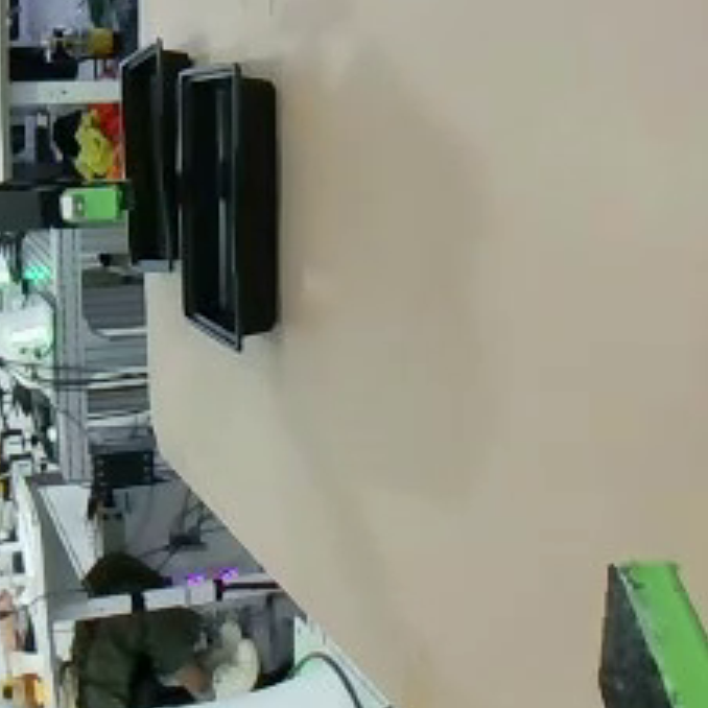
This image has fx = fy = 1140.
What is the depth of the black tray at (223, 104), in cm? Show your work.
Physical size: about 19.3 cm
Edges: (228, 67), (228, 343)
Apparent size = 343 - 67 = 276 px
Depth = focal length * physical size / apparent size = 1140 * 19.3 / 276 = 79.7 cm
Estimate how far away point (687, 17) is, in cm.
36.3
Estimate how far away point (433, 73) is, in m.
0.530
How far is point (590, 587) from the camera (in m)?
0.441
